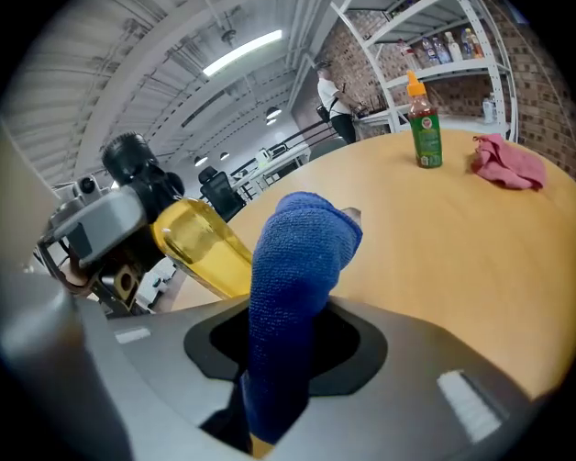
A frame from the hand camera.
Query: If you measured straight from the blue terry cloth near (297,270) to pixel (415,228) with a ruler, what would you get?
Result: About 16.0 cm
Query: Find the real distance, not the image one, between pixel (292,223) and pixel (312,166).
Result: About 57.4 cm
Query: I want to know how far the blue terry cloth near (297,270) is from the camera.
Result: About 6.5 cm
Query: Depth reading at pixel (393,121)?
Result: About 96.3 cm
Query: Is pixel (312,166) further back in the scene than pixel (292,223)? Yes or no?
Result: Yes
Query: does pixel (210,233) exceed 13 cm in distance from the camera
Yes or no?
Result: No
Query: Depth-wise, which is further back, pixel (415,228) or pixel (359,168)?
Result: Pixel (359,168)
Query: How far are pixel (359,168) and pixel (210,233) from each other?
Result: About 36.9 cm
